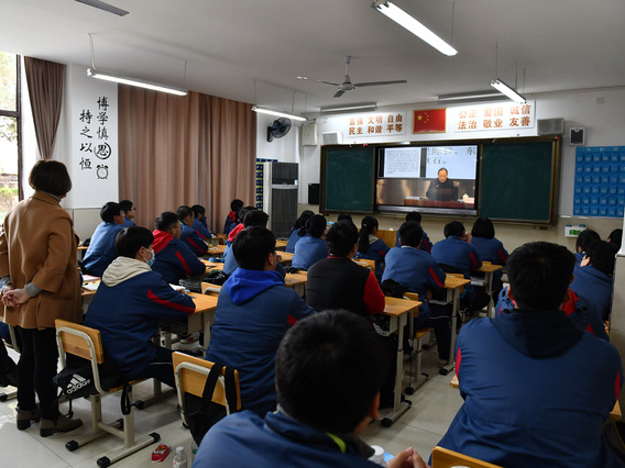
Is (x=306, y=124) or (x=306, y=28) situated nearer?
(x=306, y=28)

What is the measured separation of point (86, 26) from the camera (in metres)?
4.78

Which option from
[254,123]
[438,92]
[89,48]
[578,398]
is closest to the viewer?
[578,398]

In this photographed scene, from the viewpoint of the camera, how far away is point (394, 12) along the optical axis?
134 inches

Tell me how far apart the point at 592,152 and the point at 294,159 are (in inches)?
221

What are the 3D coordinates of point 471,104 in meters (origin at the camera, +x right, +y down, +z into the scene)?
(2.70, -2.20, 7.99)

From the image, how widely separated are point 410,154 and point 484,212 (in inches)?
67.2

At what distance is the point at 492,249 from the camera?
5356 mm

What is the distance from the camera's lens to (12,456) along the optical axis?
102 inches

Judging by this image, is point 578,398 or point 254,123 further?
point 254,123

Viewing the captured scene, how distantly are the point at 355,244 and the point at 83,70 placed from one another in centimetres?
545

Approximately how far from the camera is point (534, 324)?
4.74ft

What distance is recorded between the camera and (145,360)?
2.63 metres

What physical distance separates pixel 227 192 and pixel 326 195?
2.12m

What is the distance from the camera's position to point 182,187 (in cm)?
788

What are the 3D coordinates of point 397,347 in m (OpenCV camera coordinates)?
(0.58, 0.78, 3.21)

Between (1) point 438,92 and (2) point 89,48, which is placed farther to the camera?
(1) point 438,92

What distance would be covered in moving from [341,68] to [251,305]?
487 centimetres

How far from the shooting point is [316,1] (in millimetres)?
3981

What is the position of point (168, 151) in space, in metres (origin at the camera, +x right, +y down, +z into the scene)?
(-2.35, -1.36, 7.67)

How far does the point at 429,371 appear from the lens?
4022 mm

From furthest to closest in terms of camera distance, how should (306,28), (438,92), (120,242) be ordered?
(438,92)
(306,28)
(120,242)

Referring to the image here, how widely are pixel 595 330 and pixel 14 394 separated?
369 cm
